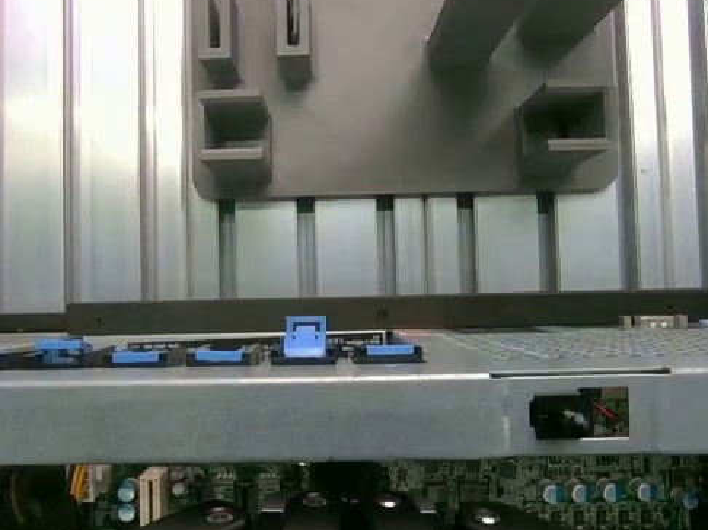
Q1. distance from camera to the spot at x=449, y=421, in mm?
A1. 115 millimetres.

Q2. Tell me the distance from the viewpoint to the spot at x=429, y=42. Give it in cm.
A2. 28.8 centimetres.

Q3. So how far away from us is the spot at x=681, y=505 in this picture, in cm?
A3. 26.5 centimetres.

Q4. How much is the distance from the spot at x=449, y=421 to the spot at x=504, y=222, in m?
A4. 0.193 metres.

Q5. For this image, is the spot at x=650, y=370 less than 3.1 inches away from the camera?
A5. Nope.

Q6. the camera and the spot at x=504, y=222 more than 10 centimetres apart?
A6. Yep.

